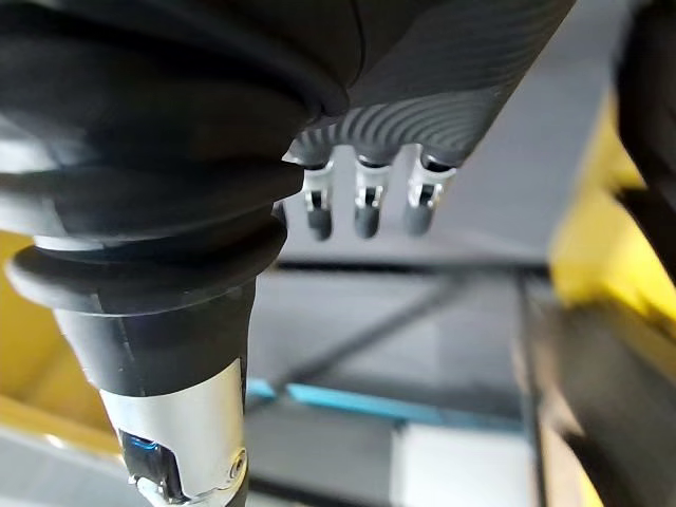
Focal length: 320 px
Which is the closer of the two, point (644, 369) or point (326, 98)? Of point (644, 369) and point (326, 98), the shallower in depth is point (326, 98).
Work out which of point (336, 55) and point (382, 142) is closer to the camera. In this photo, of point (336, 55) and point (382, 142), the one closer to the camera is point (336, 55).
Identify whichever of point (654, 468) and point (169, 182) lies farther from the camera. Between point (654, 468) and point (169, 182), the one lying at greater depth is point (654, 468).
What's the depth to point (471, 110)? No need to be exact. In this image, the depth of point (471, 110) is roughly 0.08 meters.
